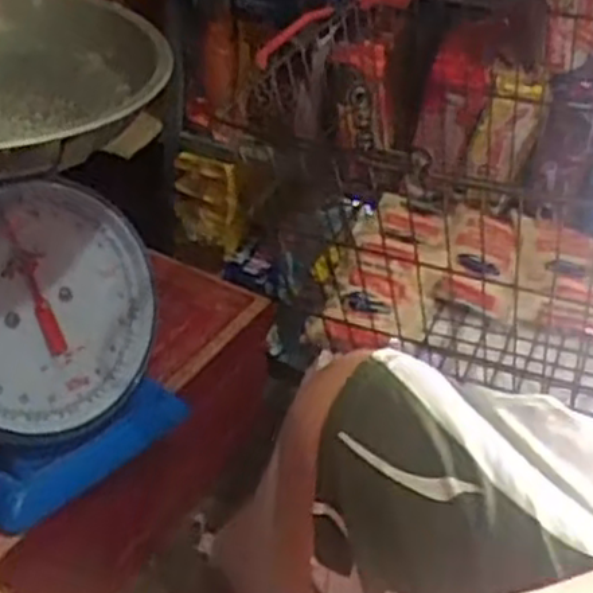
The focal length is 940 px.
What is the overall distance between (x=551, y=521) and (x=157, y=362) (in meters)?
0.55

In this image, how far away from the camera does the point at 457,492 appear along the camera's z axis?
1.504 feet

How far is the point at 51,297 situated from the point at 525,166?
0.47 metres

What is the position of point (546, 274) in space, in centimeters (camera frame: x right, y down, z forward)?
(20.8, -1.8, 77.9)

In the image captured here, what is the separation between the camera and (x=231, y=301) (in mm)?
1030

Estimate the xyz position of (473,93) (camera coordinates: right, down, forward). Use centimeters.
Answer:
(16.9, -19.3, 87.3)

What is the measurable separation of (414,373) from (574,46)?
45.3 cm

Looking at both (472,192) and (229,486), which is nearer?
(472,192)

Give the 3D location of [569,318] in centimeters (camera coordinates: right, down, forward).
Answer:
(22.0, 1.7, 75.8)

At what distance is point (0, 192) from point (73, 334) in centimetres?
13.4

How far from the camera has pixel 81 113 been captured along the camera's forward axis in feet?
2.37

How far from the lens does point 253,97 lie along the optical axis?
1.00 metres

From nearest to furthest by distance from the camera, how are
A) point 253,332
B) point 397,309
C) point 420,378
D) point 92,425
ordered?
1. point 420,378
2. point 397,309
3. point 92,425
4. point 253,332

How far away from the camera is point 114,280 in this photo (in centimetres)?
83.7

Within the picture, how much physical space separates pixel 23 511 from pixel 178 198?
1.445 ft

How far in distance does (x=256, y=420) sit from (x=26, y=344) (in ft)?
1.05

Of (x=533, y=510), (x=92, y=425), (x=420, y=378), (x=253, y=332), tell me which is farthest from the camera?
(x=253, y=332)

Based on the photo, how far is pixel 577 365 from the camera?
0.74 meters

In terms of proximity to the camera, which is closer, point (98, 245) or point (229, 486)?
point (98, 245)

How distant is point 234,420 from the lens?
3.314ft

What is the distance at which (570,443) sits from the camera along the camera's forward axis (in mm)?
616

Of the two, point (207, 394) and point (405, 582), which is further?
point (207, 394)

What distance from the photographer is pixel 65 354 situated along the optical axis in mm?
799
